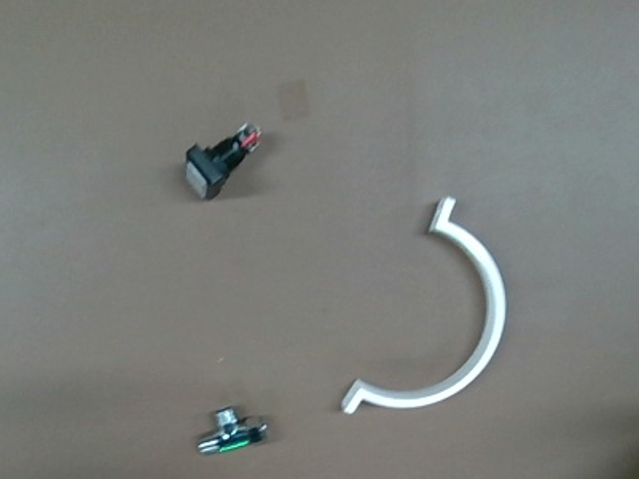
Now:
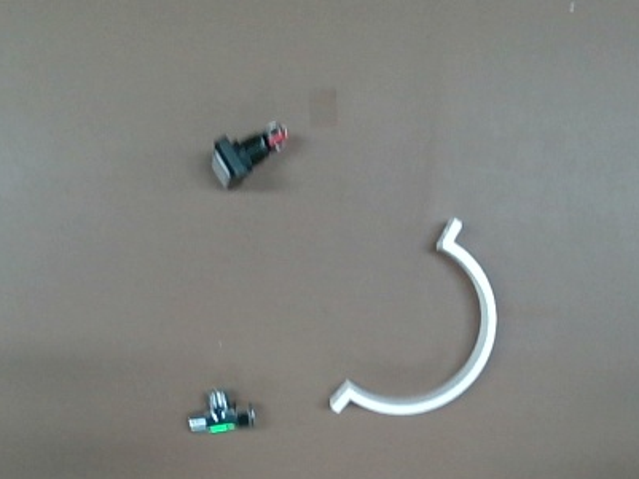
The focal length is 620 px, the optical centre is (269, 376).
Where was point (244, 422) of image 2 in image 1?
[256, 437]
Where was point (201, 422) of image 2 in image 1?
[212, 443]
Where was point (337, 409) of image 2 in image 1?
[350, 411]
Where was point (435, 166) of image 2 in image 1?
[418, 145]
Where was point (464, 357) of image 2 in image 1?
[475, 339]
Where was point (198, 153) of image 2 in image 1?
[171, 166]
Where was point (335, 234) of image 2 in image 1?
[324, 230]
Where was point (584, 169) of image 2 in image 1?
[573, 127]
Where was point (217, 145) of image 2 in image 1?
[189, 155]
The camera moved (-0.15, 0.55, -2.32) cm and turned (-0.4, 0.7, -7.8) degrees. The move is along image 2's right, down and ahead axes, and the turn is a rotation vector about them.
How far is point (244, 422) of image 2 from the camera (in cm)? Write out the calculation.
In image 1: (256, 437)
Lens distortion: small
With the camera's turn undone = (256, 437) rotated by (0.4, -0.7, 7.8) degrees = (241, 430)
Shift in y = 430 - 422 = 8 px, too small to triangulate
Depth by eye ≈ 56.8 cm
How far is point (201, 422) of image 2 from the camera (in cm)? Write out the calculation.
In image 1: (212, 443)
Lens distortion: small
With the camera's turn undone = (212, 443) rotated by (0.4, -0.7, 7.8) degrees = (196, 430)
Shift in y = 430 - 422 = 8 px, too small to triangulate
Depth by eye ≈ 56.9 cm
